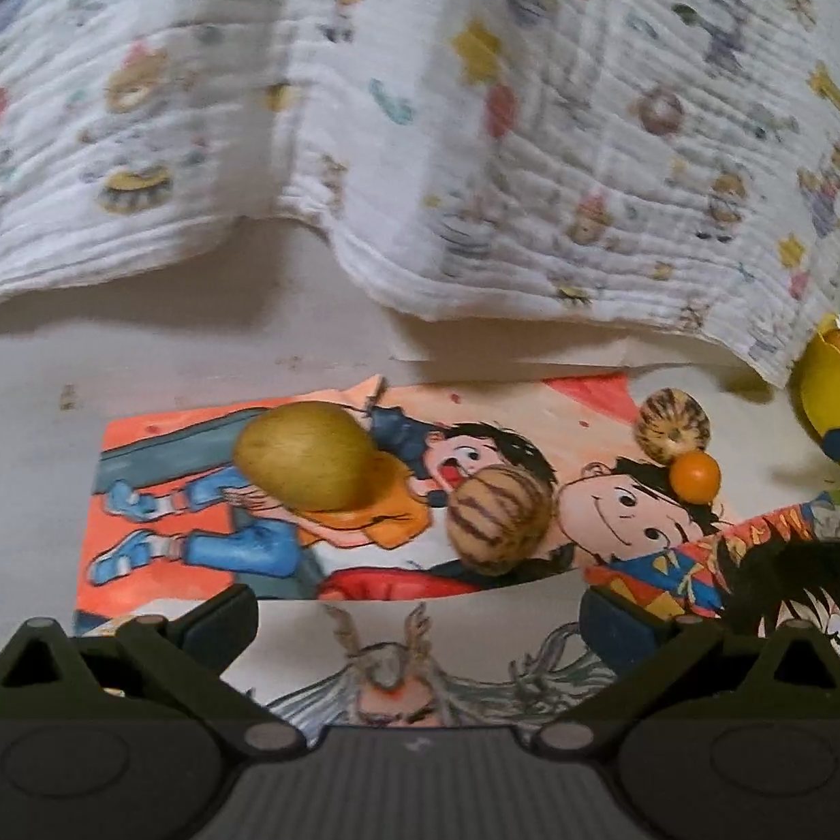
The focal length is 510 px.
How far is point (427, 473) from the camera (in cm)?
28.7
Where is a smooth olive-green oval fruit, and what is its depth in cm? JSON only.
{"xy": [306, 455], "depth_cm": 22.8}
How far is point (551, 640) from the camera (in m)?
0.21
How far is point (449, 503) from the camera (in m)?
0.23
